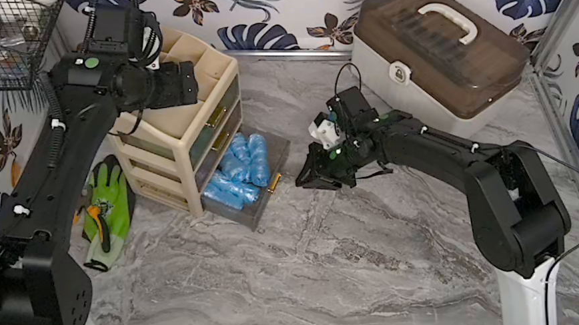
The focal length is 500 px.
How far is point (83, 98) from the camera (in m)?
0.543
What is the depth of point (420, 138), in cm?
68.1
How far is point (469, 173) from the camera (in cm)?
56.5
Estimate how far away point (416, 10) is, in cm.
102.2
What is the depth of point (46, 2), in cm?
82.8
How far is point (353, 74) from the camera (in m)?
1.191
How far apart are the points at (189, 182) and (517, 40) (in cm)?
91.6
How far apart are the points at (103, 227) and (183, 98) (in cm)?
34.2
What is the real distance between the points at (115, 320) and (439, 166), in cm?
59.7
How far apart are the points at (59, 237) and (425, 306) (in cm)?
65.0
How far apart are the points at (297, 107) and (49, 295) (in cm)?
75.6
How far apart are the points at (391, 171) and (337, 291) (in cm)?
23.9
